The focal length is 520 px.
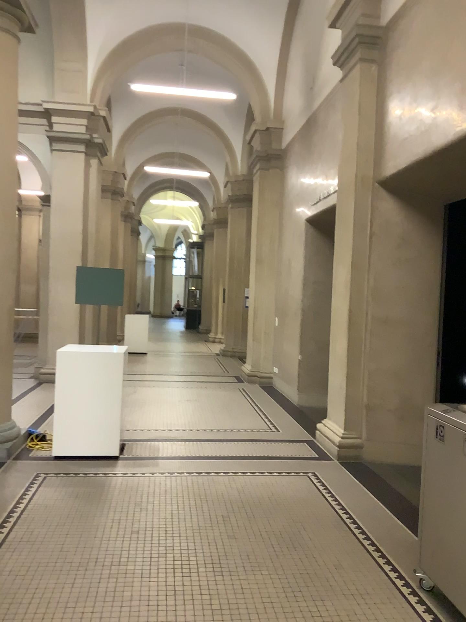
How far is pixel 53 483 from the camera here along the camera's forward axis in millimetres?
4102

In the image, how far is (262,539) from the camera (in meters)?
3.32

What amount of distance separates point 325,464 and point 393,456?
69cm

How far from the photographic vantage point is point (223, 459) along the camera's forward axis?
488 centimetres

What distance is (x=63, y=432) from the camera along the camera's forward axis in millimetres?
4824

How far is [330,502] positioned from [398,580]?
1079 millimetres

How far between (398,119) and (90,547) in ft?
13.7

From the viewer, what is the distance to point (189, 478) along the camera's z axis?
435 cm

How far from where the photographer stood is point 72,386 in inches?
190

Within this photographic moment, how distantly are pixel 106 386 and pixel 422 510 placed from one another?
3007 millimetres

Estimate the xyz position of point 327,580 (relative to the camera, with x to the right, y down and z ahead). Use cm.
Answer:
(53, 154, 288)

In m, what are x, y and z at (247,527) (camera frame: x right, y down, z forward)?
(0.10, 1.50, 3.48)

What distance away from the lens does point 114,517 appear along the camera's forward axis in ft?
11.6

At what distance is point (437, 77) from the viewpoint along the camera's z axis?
395cm

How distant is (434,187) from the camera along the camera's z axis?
454cm

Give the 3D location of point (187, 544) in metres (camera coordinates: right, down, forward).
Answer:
(-0.28, 1.48, 3.20)
